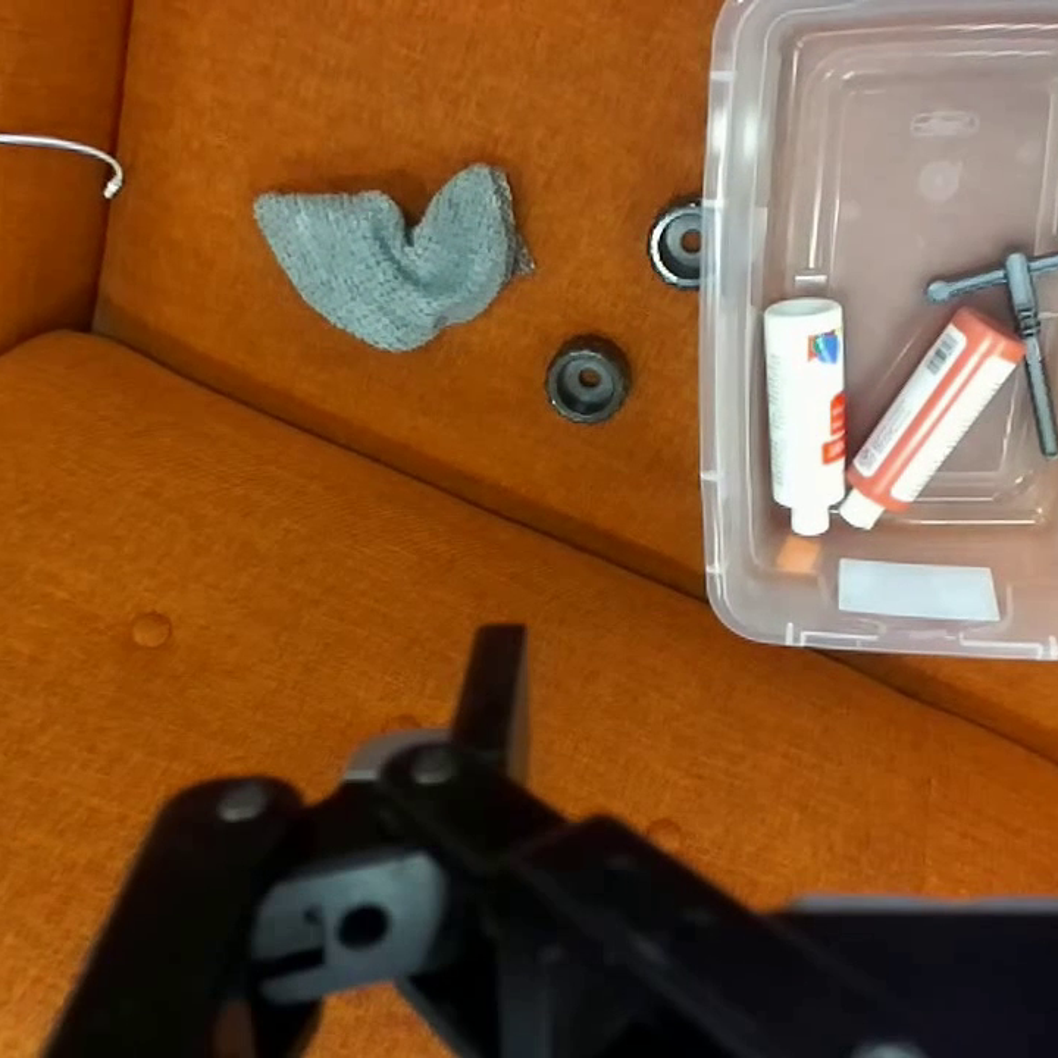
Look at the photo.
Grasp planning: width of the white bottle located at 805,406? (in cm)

Maybe 5.3 cm.

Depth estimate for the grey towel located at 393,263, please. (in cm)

It's roughly 72.1 cm from the lens.

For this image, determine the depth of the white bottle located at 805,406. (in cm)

It's about 73.9 cm away.

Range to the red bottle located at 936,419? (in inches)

The depth is 28.5 in.

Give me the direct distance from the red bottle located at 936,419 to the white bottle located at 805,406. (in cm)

Estimated: 8.7 cm.

